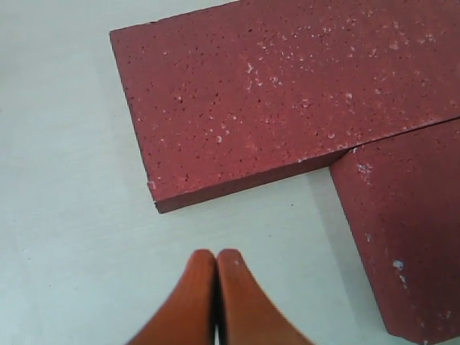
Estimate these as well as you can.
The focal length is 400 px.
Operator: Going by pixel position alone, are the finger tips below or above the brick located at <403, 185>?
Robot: In the camera image, the finger tips are below the brick located at <403, 185>.
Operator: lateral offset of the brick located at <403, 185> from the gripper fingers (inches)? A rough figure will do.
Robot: Something like 4 inches right.
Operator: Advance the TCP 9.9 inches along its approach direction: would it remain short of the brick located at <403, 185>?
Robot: no
